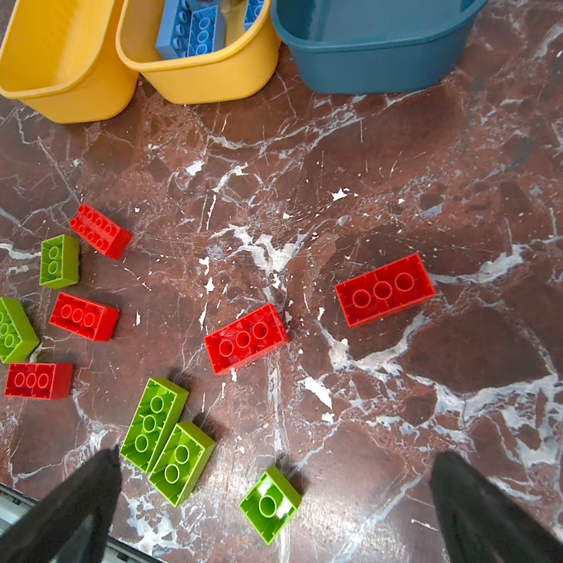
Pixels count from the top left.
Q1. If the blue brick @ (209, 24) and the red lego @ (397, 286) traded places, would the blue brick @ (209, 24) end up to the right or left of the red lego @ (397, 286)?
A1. right

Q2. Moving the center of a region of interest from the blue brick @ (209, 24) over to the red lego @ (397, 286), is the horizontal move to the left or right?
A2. right

